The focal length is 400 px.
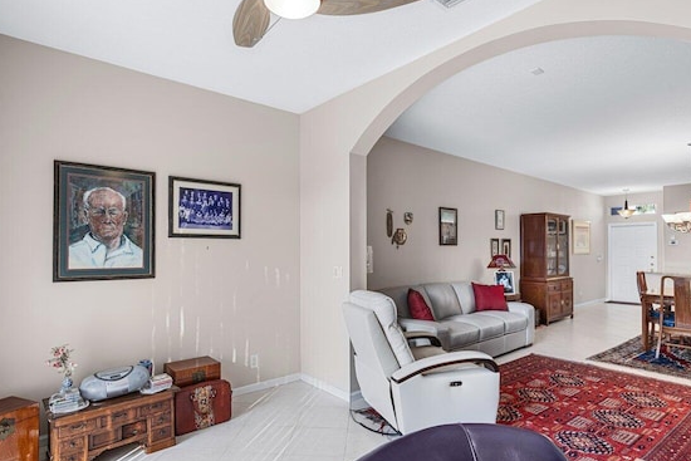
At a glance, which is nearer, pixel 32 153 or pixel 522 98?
pixel 32 153

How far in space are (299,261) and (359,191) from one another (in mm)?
983

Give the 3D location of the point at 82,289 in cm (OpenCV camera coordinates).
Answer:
(-185, 42, 277)

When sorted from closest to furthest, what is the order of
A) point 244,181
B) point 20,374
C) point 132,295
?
point 20,374 < point 132,295 < point 244,181

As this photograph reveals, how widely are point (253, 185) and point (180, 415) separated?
1993 millimetres

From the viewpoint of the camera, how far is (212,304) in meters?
3.42

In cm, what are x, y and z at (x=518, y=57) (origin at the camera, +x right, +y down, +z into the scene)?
(125, -126, 301)

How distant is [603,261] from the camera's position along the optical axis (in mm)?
10054

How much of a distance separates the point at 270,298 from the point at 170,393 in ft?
4.31

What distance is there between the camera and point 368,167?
4.69 m

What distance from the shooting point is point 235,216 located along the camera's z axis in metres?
3.59

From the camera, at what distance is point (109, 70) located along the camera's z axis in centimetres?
297

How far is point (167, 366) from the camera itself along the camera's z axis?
3.00 m

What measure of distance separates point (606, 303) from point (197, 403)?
10013 millimetres

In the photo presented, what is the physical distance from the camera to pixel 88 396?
244 cm

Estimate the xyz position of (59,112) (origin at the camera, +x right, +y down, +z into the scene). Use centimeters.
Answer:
(-197, -81, 274)

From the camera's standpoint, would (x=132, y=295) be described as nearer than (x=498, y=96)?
Yes

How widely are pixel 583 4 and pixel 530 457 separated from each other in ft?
7.12

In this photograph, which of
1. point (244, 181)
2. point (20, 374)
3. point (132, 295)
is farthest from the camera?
point (244, 181)

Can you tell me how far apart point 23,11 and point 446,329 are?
4179 mm

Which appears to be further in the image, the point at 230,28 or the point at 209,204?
the point at 209,204

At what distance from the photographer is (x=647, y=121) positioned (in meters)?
4.43

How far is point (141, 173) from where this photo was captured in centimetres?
306
